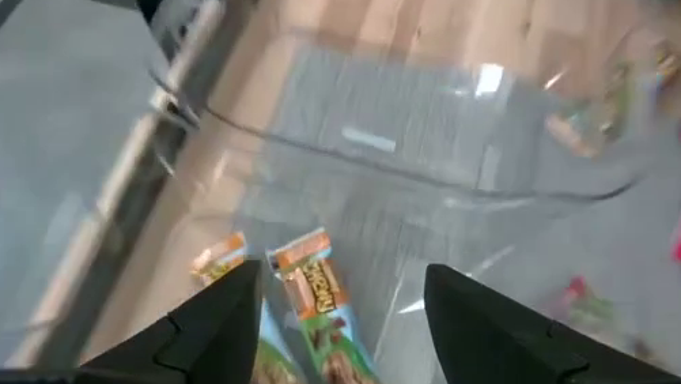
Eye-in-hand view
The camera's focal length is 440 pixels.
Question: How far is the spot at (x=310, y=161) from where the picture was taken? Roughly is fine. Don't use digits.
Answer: thirty-three centimetres

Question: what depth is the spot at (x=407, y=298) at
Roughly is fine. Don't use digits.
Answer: twenty-eight centimetres

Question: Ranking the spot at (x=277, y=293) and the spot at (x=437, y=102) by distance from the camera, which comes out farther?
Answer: the spot at (x=437, y=102)

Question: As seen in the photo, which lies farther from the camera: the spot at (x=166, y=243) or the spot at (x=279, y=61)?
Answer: the spot at (x=279, y=61)

